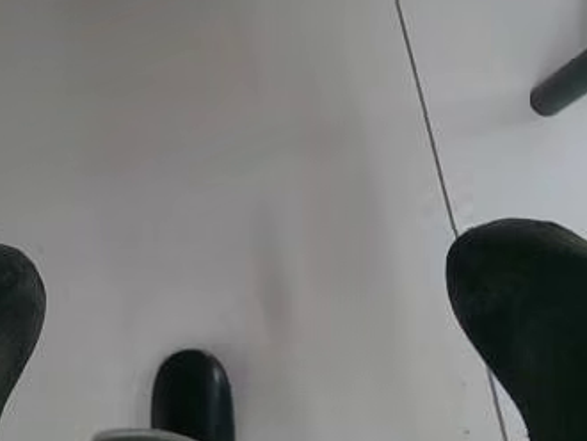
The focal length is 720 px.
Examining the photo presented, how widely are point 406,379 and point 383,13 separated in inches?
12.92

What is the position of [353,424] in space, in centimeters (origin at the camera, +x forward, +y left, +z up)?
(61.8, -4.7, -16.7)

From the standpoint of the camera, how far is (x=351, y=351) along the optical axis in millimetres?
625

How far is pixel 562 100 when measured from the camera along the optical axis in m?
0.638

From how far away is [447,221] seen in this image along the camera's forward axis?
0.653 m

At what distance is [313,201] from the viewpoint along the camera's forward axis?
64.1cm

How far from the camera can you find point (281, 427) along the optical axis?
61.1cm

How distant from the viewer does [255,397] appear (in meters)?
0.612

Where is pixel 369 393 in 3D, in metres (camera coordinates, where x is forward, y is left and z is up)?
(0.622, -0.060, -0.143)

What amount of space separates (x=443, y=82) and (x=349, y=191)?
0.445 feet

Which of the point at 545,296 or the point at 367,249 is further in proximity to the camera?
the point at 367,249

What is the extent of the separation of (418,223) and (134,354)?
269mm

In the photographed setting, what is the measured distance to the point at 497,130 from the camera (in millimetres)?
673

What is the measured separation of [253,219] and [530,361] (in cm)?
54.9

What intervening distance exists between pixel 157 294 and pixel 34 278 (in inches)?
20.67

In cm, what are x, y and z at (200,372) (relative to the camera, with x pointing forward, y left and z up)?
(59.3, 7.8, -12.3)

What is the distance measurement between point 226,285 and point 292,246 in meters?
0.066

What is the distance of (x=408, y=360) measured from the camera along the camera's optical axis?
63.0 cm

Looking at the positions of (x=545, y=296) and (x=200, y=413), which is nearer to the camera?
(x=545, y=296)

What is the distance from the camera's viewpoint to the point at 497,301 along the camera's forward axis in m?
0.096
